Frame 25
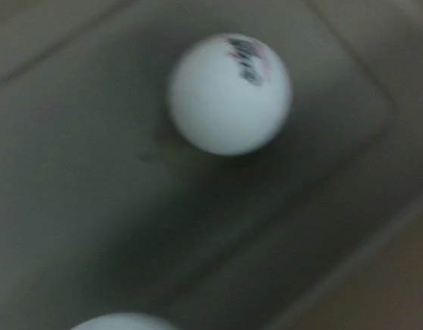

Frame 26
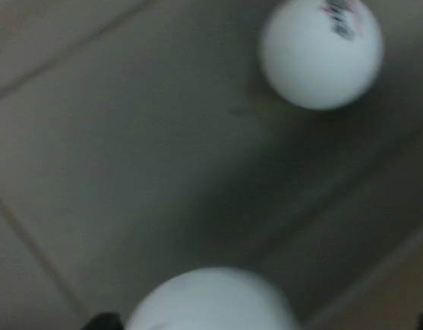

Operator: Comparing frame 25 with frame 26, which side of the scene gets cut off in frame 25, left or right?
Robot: left
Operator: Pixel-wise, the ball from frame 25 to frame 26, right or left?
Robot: right
